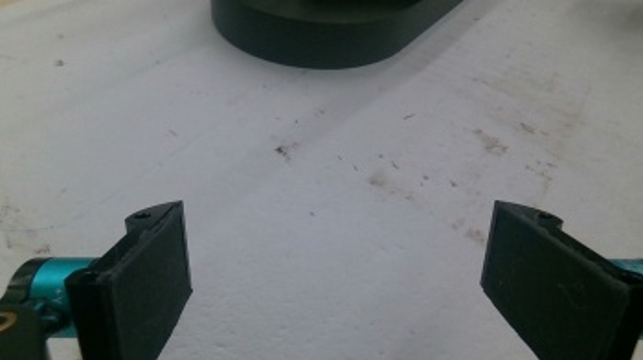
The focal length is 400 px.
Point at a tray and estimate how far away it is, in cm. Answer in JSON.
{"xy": [326, 37], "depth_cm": 24.1}
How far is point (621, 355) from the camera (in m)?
0.066
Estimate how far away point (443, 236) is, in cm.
17.9
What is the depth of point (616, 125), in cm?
24.2
